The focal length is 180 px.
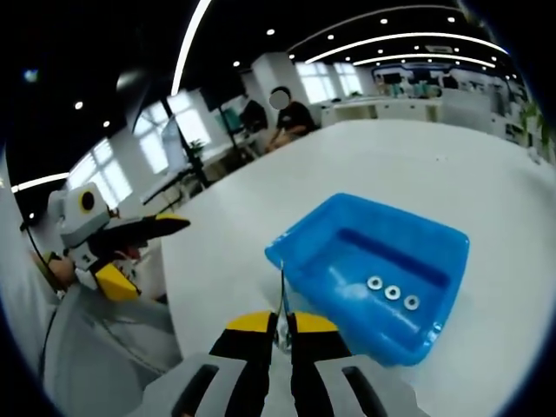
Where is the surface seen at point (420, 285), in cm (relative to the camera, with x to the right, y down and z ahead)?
(14.0, 6.3, 13.5)

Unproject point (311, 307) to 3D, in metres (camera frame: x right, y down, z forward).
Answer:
(0.032, 0.088, 0.171)

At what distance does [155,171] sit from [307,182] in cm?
385.5

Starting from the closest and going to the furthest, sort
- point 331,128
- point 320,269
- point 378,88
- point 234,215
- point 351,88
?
point 320,269 < point 234,215 < point 331,128 < point 378,88 < point 351,88

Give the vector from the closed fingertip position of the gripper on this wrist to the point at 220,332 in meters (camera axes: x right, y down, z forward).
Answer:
(-0.073, 0.065, 0.051)

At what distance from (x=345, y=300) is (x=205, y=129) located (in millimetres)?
4164

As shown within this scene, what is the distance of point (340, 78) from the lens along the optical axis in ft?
13.96

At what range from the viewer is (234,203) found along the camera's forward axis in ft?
1.51

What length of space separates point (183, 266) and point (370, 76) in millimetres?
7789

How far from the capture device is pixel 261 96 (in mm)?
3635

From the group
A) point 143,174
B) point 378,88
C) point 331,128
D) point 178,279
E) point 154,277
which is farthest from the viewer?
point 378,88

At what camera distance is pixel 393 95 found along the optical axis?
11.087 feet

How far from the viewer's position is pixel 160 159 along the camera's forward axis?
9.989 feet

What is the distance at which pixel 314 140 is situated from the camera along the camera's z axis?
2.529 feet

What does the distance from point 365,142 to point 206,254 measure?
1.941ft

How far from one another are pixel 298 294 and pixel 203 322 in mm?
125

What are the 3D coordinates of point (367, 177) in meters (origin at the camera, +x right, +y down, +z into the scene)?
(0.181, -0.092, 0.343)

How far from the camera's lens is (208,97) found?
1497 mm

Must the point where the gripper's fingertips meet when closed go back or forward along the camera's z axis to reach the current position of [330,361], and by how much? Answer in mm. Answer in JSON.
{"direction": "back", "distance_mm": 75}

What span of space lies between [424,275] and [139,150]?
168.35 inches

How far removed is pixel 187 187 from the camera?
1889 millimetres

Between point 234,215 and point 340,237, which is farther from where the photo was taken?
point 234,215

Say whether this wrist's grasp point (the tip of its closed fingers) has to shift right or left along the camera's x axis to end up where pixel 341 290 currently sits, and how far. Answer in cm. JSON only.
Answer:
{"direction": "right", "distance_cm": 5.9}

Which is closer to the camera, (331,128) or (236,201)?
(236,201)

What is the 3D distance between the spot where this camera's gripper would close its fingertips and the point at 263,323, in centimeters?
4.6

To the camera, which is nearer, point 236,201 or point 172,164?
point 236,201

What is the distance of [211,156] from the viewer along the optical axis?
182.1 cm
